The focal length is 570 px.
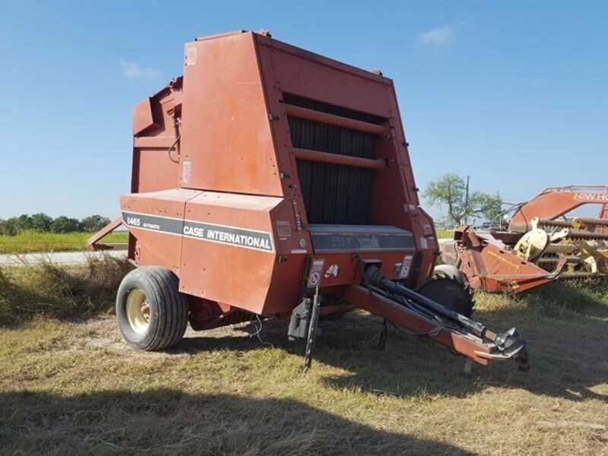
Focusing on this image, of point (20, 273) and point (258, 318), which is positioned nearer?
point (258, 318)

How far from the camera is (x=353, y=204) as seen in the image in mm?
5852

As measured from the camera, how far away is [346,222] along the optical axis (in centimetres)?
582

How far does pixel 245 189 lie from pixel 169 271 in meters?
1.13

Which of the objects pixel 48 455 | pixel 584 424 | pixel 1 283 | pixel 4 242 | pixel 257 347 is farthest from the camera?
pixel 4 242

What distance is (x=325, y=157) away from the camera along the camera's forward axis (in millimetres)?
5246

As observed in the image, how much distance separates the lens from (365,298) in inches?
191

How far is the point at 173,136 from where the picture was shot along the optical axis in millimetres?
5953

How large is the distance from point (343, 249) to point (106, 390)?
2118 mm

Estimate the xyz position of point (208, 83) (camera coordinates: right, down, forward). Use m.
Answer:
(-0.86, -1.30, 5.17)

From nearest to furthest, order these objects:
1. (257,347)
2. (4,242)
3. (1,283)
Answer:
1. (257,347)
2. (1,283)
3. (4,242)

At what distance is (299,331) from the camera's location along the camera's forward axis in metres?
4.35

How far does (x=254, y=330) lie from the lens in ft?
20.5

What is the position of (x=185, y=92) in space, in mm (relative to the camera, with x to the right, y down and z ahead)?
(-1120, -1286, 5438)

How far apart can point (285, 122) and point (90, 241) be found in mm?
3684

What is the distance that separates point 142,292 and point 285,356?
1.49 m

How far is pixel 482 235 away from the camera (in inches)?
337

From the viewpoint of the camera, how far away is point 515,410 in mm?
3926

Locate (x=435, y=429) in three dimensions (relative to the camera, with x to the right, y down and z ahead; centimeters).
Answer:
(82, 125, 358)

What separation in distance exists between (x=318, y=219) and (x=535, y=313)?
3904 mm

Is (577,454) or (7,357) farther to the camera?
(7,357)

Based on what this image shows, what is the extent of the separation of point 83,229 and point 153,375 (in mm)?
25175
